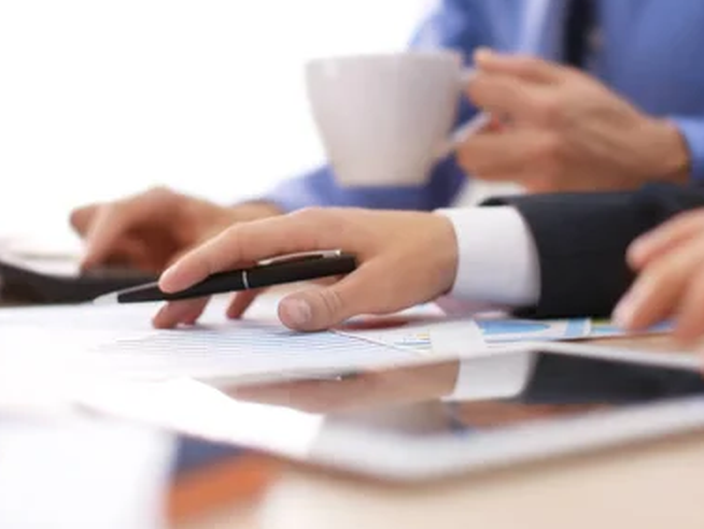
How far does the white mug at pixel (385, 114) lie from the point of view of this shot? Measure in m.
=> Approximately 1.023 meters.
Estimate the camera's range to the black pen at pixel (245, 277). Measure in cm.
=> Approximately 78.2 centimeters.
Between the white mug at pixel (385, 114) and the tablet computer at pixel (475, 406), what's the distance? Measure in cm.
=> About 46.0 centimeters apart.
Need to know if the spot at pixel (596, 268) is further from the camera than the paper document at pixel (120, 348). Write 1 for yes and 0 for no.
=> 1
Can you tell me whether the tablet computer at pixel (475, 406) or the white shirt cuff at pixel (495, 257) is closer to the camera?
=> The tablet computer is closer.
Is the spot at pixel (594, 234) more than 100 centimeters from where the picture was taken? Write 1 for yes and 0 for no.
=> 0
